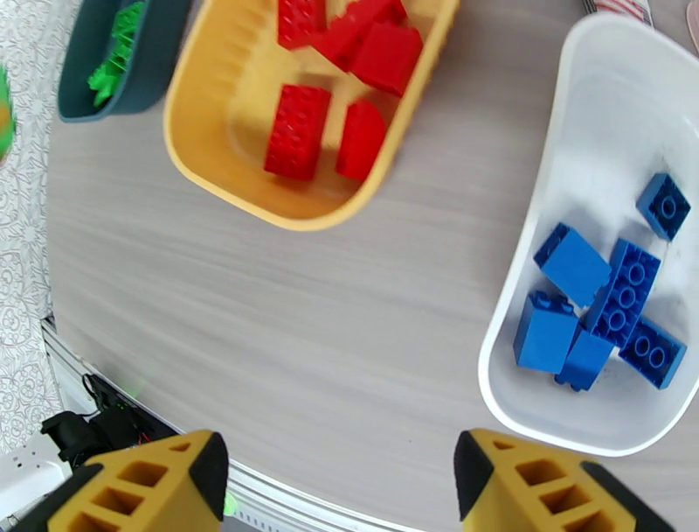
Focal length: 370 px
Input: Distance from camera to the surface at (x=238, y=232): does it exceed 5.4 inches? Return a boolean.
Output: True
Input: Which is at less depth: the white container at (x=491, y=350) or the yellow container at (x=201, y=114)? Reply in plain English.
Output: Between the yellow container at (x=201, y=114) and the white container at (x=491, y=350), the nearer to the camera turns out to be the white container.
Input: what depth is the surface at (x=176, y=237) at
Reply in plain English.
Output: The surface at (x=176, y=237) is at a depth of 31.8 centimeters.
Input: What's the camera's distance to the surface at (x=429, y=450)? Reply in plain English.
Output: The surface at (x=429, y=450) lies at roughly 27.3 centimeters from the camera.
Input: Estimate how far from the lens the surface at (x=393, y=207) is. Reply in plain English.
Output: From the lens, the surface at (x=393, y=207) is about 24.3 centimeters away.
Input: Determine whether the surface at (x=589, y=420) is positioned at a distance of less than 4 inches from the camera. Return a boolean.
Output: False
